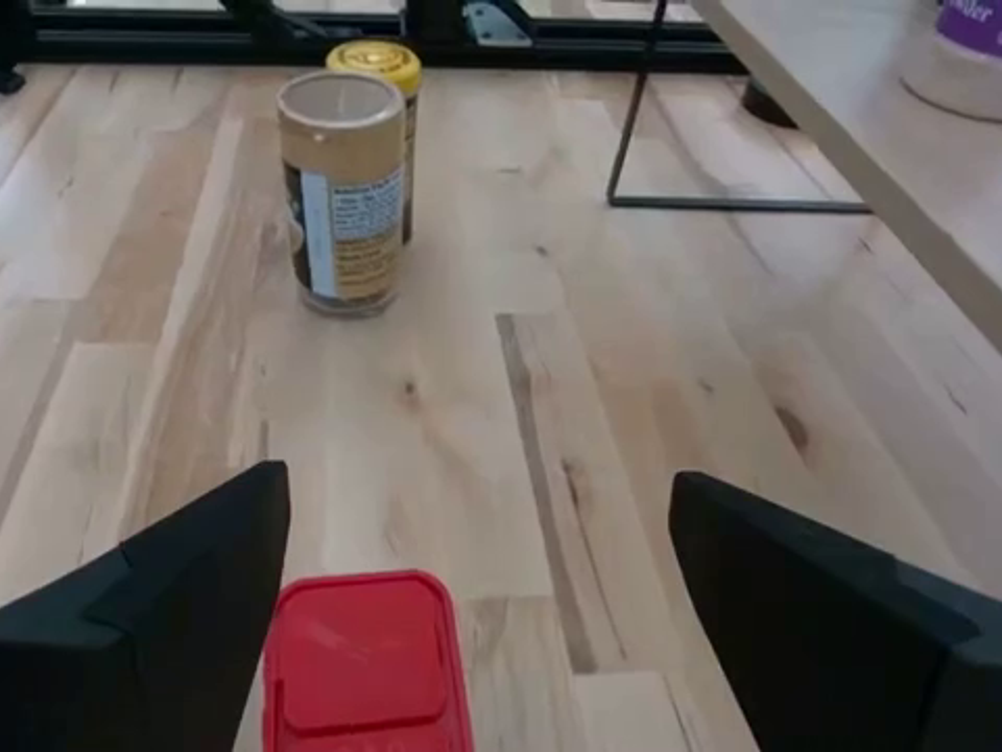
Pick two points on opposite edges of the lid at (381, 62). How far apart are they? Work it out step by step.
Real size ≈ 4.6 cm
Edge pixels: (338, 47), (420, 76)
Apparent size = sqrt((420 - 338)^2 + (76 - 47)^2) = 87 px
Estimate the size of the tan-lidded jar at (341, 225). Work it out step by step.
Real size ≈ 11.7 cm
Edge pixels: (341, 74), (341, 314)
Apparent size = 314 - 74 = 240 px
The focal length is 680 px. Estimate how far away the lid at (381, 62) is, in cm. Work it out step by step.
Distance = focal length * real size / apparent size = 680 * 4.6 / 87 = 36.0 cm
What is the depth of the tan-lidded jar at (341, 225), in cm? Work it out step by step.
Distance = focal length * real size / apparent size = 680 * 11.7 / 240 = 33.1 cm
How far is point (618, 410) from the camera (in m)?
0.33
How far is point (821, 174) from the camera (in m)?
0.50
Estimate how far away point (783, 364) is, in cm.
36.1
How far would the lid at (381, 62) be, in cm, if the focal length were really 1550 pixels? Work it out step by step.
Distance = focal length * real size / apparent size = 1550 * 4.6 / 87 = 82.0 cm
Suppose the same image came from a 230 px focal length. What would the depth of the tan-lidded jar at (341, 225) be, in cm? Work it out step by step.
Distance = focal length * real size / apparent size = 230 * 11.7 / 240 = 11.2 cm
